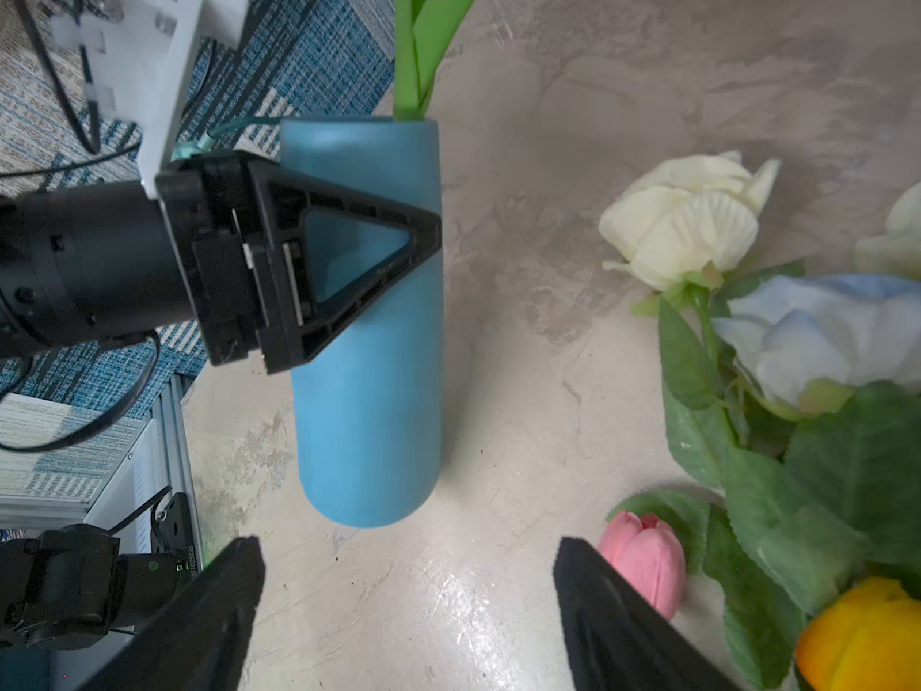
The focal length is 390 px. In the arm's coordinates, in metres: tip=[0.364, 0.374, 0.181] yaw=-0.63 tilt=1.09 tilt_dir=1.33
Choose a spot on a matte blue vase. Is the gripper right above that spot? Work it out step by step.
Matte blue vase: at (369, 387)
Where the gripper would land: (586, 569)
Gap right in the picture ≈ -0.063 m
Gap up in the picture ≈ 0.076 m
Picture right, in the arm's axes = (cos(yaw), sin(yaw)) = (cos(-0.63), sin(-0.63)) = (0.808, -0.589)
Picture up, in the arm's axes = (-sin(yaw), cos(yaw)) = (0.589, 0.808)
Move = gap right × picture right + gap up × picture up = -0.063 × (0.808, -0.589) + 0.076 × (0.589, 0.808) = (-0.006, 0.099) m
Target = tip + move = (0.364, 0.374) + (-0.006, 0.099) = (0.358, 0.473) m
Length of the move = √((-0.006)² + 0.099²) = 0.099 m
Lined up (within 0.02 m)? 0.099 ≥ 0.02, so no
